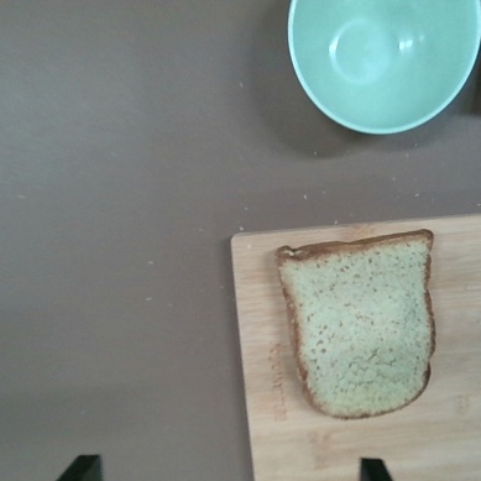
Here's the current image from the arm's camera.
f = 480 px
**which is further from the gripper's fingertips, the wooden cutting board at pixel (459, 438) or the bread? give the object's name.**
The wooden cutting board.

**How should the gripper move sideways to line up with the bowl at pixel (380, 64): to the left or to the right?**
Right.

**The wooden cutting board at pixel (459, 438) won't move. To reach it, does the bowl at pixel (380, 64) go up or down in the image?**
Down.

